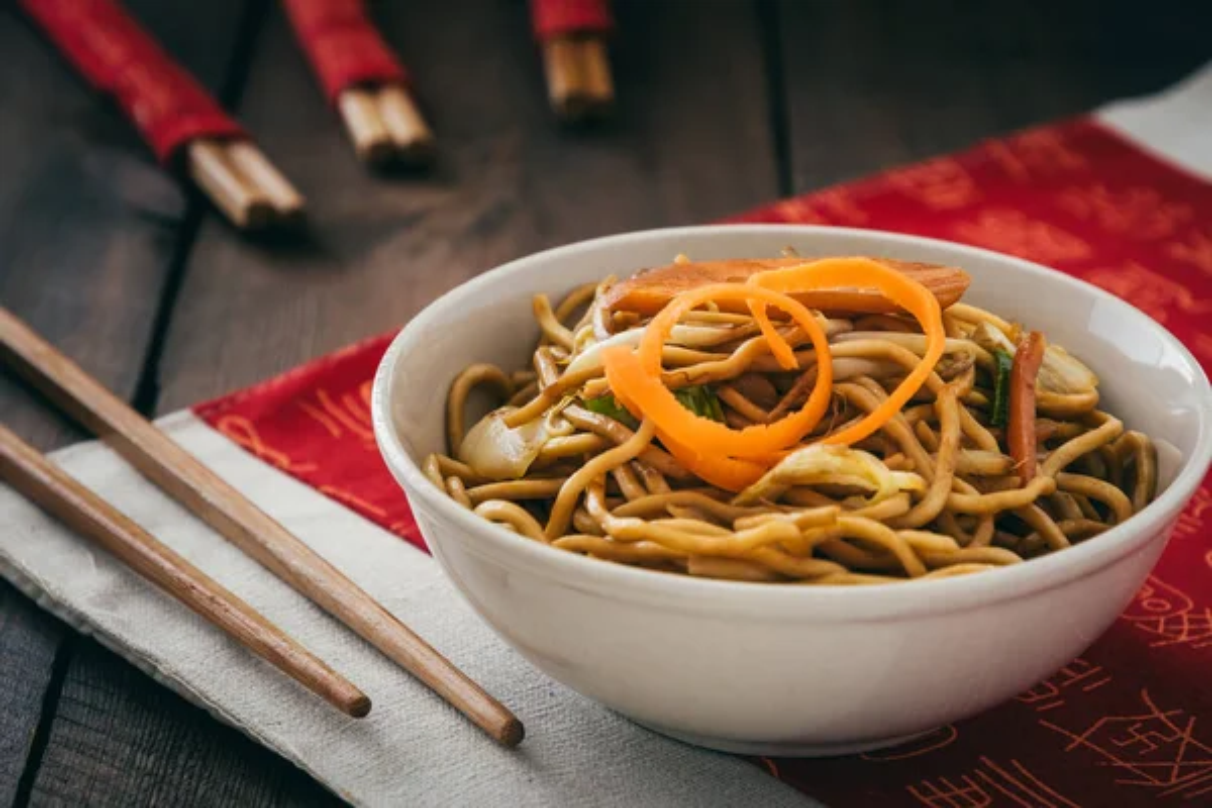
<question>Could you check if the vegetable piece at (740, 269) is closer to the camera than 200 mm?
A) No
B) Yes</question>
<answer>A)</answer>
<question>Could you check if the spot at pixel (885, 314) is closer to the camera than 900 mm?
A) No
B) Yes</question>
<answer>B)</answer>
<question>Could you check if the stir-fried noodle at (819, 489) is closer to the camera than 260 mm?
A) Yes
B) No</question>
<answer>B)</answer>
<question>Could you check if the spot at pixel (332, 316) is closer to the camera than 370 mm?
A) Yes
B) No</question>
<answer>B)</answer>
